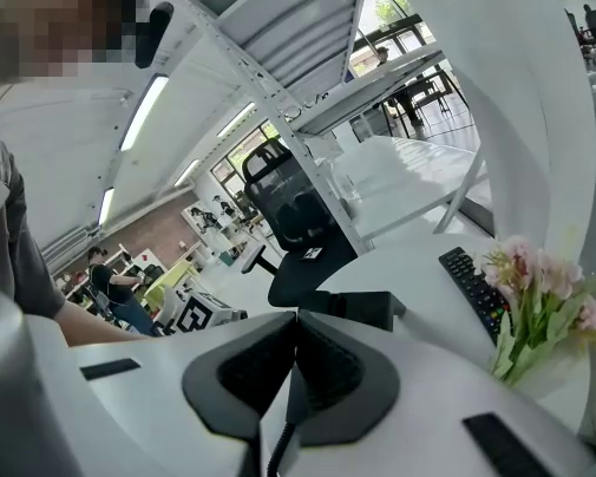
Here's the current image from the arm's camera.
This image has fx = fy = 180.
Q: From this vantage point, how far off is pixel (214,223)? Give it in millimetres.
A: 4256
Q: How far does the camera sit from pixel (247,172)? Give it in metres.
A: 1.116
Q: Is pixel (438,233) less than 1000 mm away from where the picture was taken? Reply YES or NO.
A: YES
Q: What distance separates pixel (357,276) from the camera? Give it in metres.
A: 0.389
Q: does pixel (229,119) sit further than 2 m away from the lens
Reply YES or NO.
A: YES
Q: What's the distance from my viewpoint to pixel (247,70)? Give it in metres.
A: 0.335
